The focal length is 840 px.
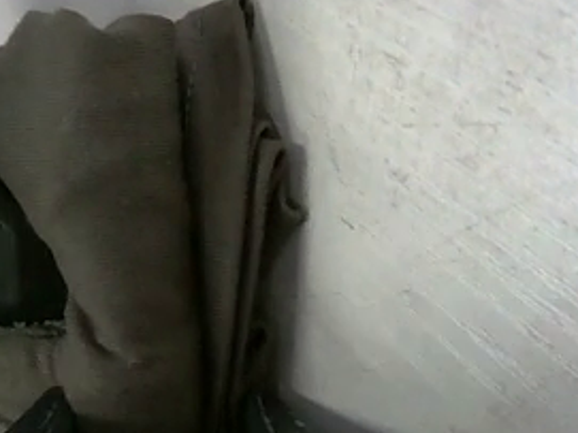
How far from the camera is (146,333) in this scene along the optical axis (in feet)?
0.420

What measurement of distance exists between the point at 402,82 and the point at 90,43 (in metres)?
0.049

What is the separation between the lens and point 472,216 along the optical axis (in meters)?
0.110

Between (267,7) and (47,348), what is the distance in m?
0.072

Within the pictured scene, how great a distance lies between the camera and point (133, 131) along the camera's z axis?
0.129 meters

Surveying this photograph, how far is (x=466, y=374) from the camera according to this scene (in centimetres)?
11.3

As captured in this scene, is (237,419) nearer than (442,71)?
No

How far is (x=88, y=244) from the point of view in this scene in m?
0.127

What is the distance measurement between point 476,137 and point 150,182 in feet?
0.161

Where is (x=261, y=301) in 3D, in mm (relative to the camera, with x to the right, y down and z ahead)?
(-5, 15, 148)

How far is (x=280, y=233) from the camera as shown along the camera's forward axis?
0.140 m

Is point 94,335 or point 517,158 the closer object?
point 517,158

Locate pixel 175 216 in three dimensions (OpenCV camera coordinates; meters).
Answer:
(-0.018, 0.000, 0.132)

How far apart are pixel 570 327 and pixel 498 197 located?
1.8 cm

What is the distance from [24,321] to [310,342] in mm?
49

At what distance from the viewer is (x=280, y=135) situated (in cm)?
13.9

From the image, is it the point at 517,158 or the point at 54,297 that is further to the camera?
the point at 54,297

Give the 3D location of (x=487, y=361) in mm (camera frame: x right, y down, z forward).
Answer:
(25, 19, 111)

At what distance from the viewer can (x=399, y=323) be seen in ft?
0.400

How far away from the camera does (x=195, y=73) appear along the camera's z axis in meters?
0.136
